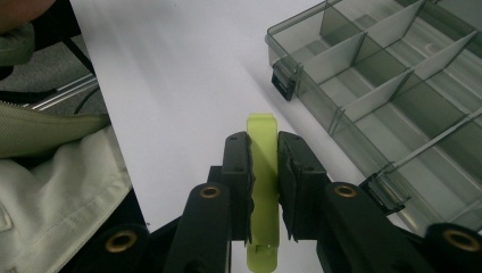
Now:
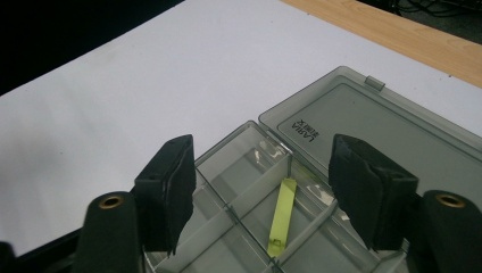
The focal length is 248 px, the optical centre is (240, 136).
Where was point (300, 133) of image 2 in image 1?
out of view
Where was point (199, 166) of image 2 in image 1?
[328, 8]
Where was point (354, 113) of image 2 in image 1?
out of view
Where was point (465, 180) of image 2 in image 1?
out of view
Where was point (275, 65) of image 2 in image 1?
out of view
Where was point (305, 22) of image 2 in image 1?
out of view
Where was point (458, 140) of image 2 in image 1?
out of view
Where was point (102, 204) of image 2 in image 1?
on the gripper
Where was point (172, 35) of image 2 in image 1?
out of view
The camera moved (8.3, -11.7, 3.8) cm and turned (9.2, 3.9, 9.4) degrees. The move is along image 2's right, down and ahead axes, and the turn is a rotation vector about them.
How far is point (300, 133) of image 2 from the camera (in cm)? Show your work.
Match in image 1: out of view, so can't triangulate
Estimated depth: about 23.3 cm
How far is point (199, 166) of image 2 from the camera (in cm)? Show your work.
Match in image 1: (328, 8)
Lens distortion: small
Without the rotation = (328, 8) rotated by (-9.2, -3.9, -9.4) degrees = (287, 47)
Parallax in y = 47 - 166 = -119 px
Pixels from centre = 47 - 136 = -89 px
Depth = (focal length * move down - pixels from centre * move ahead) / parallax = (248 * (-11.7) - (-89) * 3.8) / (-119) = (-2901.6 - (-338.2)) / (-119) = -2563.4 / (-119) = 21.5 cm
